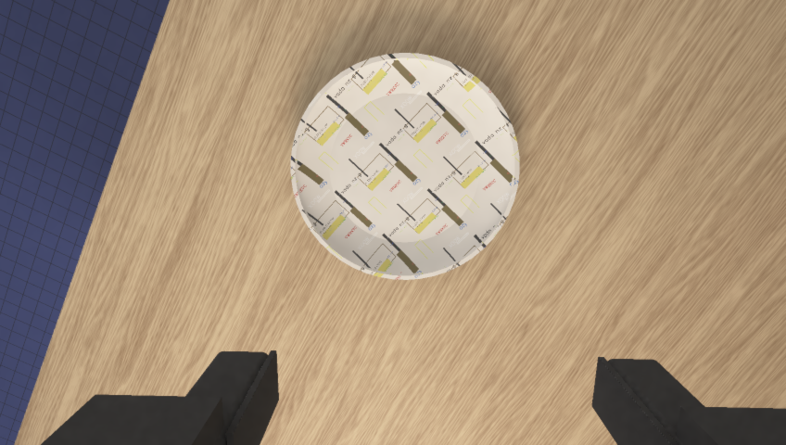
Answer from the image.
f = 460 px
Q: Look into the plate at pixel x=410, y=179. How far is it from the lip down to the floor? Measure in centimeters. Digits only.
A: 1.6
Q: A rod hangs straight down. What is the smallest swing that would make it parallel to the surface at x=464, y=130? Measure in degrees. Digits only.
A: 88
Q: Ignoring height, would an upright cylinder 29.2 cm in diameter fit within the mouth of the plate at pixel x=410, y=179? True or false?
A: False.
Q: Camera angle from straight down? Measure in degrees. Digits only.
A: 17
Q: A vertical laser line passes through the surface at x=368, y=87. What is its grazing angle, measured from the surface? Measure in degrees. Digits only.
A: 68
